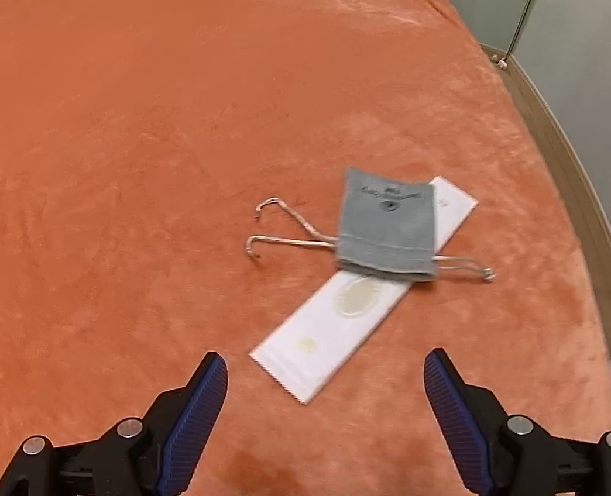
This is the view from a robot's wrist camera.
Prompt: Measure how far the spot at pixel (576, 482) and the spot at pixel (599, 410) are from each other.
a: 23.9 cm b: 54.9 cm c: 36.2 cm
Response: a

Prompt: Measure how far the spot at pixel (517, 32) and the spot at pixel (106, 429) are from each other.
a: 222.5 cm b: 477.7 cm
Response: a

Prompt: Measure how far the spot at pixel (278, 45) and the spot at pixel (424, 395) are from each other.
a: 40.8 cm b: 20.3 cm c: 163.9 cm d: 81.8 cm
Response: a

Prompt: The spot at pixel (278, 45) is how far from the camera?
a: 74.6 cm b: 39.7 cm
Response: b

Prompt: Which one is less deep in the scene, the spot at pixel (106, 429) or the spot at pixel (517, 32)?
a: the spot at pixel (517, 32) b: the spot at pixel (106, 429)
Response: b

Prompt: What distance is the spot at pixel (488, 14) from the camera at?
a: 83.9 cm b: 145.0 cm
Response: b

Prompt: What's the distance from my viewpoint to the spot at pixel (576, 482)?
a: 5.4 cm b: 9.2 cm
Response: a

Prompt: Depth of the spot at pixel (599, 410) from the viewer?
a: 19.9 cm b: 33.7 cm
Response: a

